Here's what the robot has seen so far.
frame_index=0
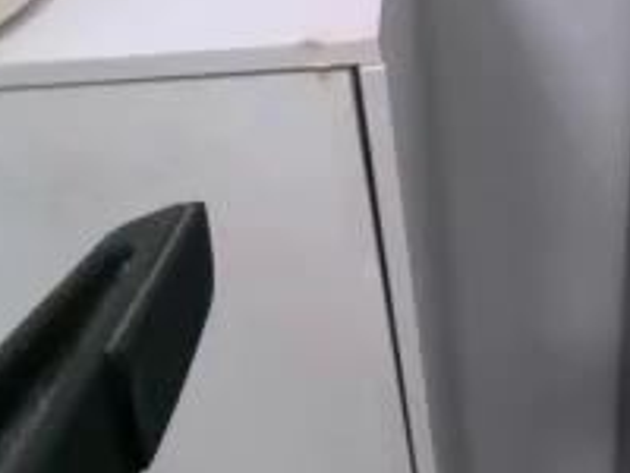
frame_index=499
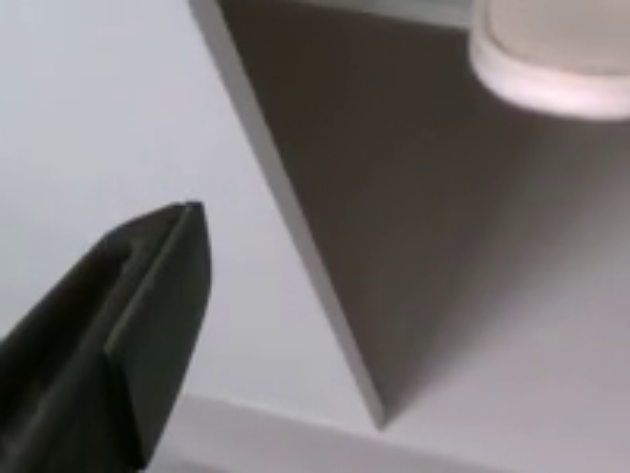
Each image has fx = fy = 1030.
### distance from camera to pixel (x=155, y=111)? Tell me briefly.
33.4 cm.

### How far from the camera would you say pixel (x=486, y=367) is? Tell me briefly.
Approximately 51.8 cm.

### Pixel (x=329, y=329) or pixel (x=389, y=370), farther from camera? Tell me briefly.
Pixel (x=389, y=370), I'd say.

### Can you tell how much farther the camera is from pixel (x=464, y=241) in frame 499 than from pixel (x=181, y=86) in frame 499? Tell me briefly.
By about 23.8 cm.

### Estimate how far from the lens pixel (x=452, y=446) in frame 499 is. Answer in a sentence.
The camera is 50.7 cm from pixel (x=452, y=446) in frame 499.

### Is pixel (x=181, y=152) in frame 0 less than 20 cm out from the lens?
no

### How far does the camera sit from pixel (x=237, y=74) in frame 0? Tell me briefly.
48.5 cm from the camera.

